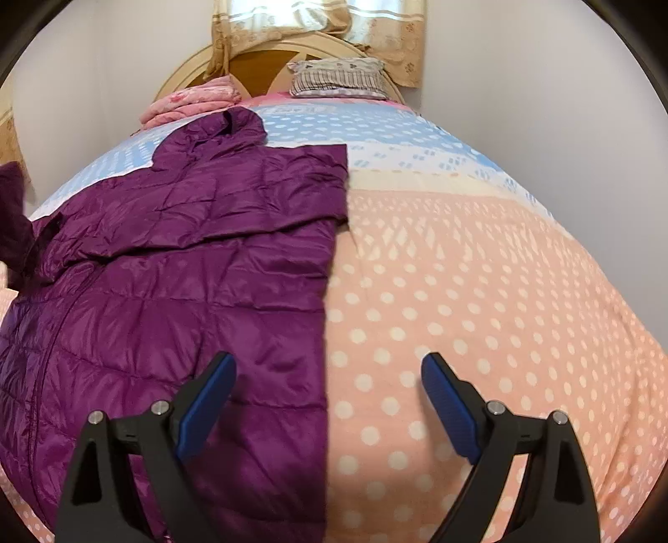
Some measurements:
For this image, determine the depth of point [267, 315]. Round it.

~13 centimetres

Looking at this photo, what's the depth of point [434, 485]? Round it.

~8 centimetres

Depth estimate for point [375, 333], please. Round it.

~14 centimetres

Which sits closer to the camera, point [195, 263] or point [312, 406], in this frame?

Point [312, 406]

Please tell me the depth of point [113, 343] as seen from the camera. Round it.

~11 centimetres

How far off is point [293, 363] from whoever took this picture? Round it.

~12 centimetres

